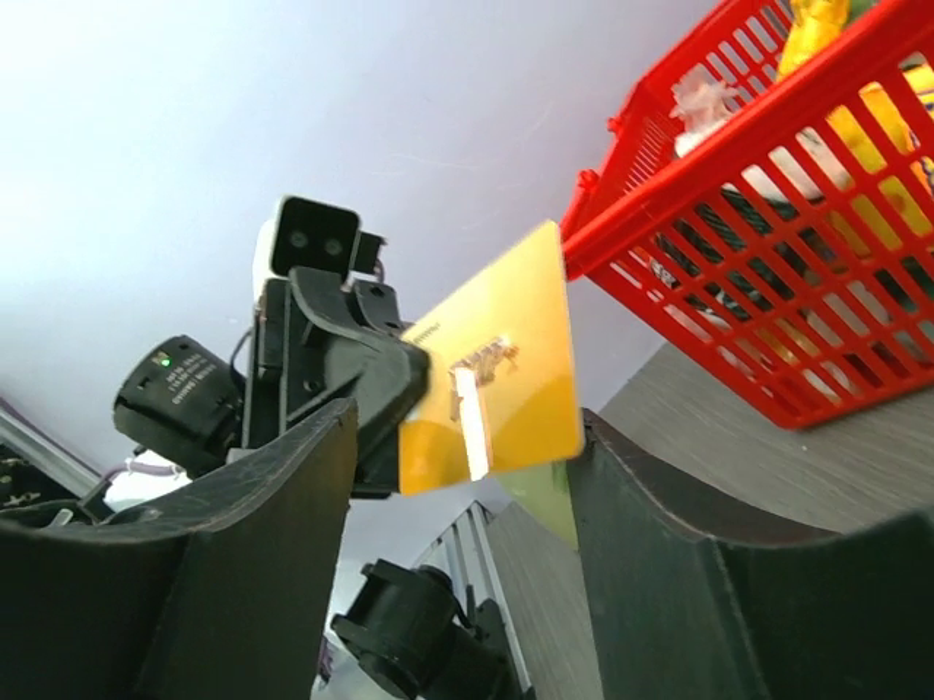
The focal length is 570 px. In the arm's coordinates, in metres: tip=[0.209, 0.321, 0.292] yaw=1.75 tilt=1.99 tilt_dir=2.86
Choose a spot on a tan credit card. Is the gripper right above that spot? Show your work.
Tan credit card: pixel (498, 339)
Where the gripper would land: (474, 433)
Gap right in the image ≈ 0.021 m
Gap up in the image ≈ 0.006 m
Image right, in the arm's axes = (cos(yaw), sin(yaw)) = (cos(1.75), sin(1.75)) = (-0.178, 0.984)
Image up, in the arm's axes = (-sin(yaw), cos(yaw)) = (-0.984, -0.178)
Move = gap right * image right + gap up * image up = 0.021 * (-0.178, 0.984) + 0.006 * (-0.984, -0.178) = (-0.010, 0.020) m
Goal = tip + move = (0.209, 0.321) + (-0.010, 0.020) = (0.199, 0.341) m
Distance to move = sqrt((-0.010)^2 + 0.020^2) = 0.022 m
Lined up (within 0.02 m)? 0.022 >= 0.02, so no
